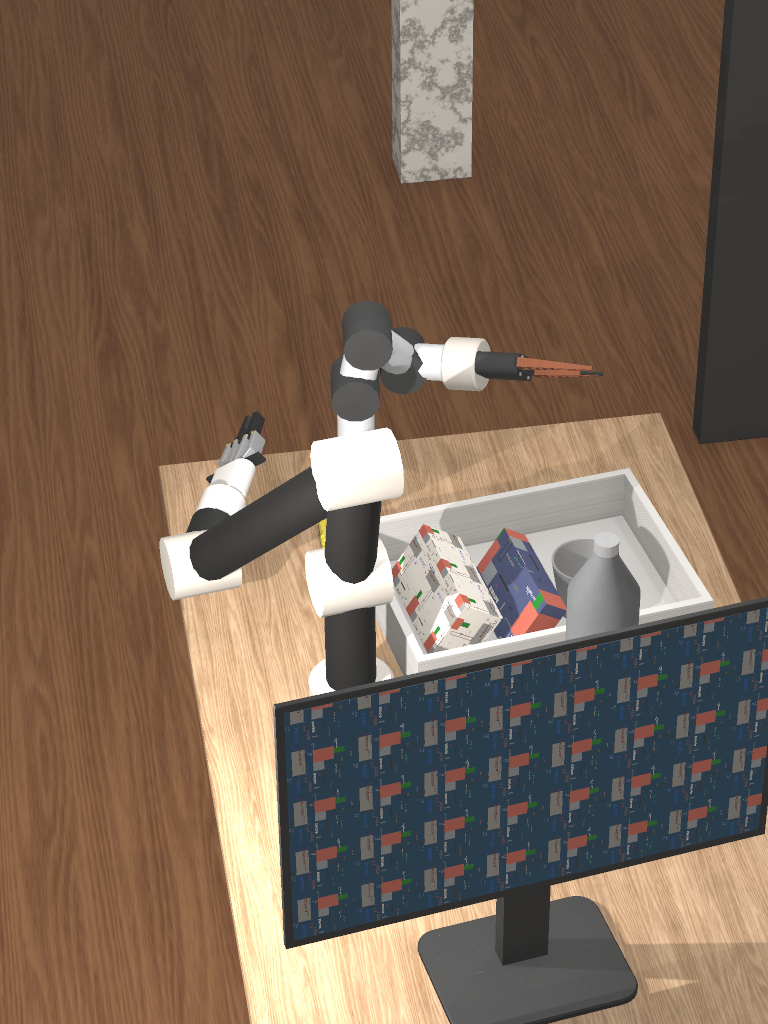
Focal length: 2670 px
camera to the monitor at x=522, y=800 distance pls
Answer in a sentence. The picture puts the monitor at x=522, y=800 at a depth of 2.87 metres.
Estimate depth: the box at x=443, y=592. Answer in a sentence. The distance between the lens and the box at x=443, y=592 is 3.43 metres.
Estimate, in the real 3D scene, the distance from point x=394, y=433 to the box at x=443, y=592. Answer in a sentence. The distance from point x=394, y=433 to the box at x=443, y=592 is 1.82 metres.
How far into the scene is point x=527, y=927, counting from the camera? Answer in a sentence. From the viewpoint of this photo, point x=527, y=927 is 3.01 metres away.
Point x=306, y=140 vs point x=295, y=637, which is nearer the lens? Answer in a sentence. Of point x=306, y=140 and point x=295, y=637, the lower depth value goes to point x=295, y=637.
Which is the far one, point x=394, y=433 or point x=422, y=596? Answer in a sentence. Comparing how far point x=394, y=433 and point x=422, y=596 are from the camera, the farther is point x=394, y=433.
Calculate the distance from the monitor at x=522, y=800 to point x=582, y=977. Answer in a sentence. The direct distance between the monitor at x=522, y=800 and point x=582, y=977 works out to 0.27 metres.
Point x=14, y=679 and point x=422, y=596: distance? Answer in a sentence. The Euclidean distance from point x=14, y=679 to point x=422, y=596 measures 1.40 metres.
